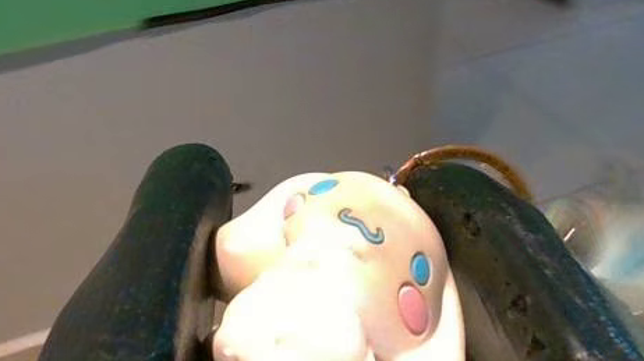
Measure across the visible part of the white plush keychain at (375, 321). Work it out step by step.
Physical size ~ 3.2 cm
Opposite edges: (222, 321), (462, 321)
Size in pixels = 462 - 222 = 240 px
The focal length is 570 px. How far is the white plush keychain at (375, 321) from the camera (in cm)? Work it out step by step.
Depth = focal length * physical size / size in pixels = 570 * 3.2 / 240 = 7.6 cm
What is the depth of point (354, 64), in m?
0.79
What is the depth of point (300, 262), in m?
0.07
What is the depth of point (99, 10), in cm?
59.6
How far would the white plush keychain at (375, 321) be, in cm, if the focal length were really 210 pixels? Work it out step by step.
Depth = focal length * physical size / size in pixels = 210 * 3.2 / 240 = 2.8 cm
